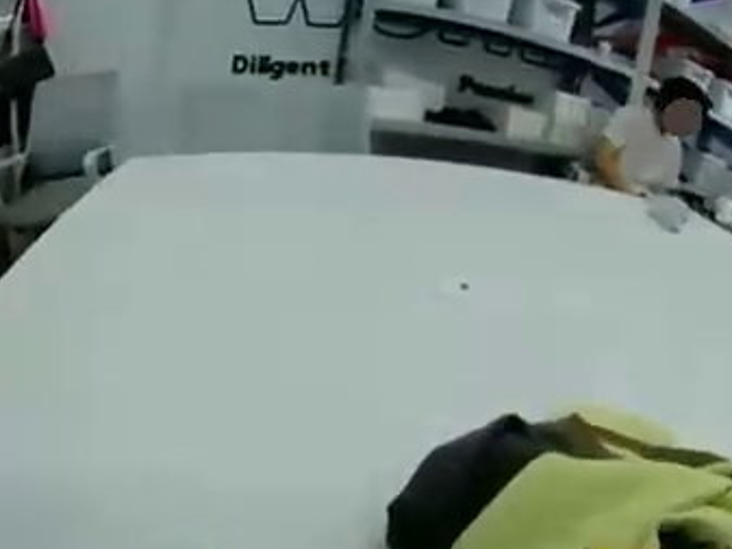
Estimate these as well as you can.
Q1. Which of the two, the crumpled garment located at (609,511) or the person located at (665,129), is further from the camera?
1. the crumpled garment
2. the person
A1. 2

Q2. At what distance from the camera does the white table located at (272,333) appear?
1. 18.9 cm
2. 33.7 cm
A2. 2

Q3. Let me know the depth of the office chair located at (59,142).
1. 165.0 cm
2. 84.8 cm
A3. 1

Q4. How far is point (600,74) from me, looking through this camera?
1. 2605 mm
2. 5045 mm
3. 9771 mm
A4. 1

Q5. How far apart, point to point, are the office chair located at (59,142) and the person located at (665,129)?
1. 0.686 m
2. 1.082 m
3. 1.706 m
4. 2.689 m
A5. 4

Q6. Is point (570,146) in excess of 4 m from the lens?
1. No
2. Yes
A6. 1

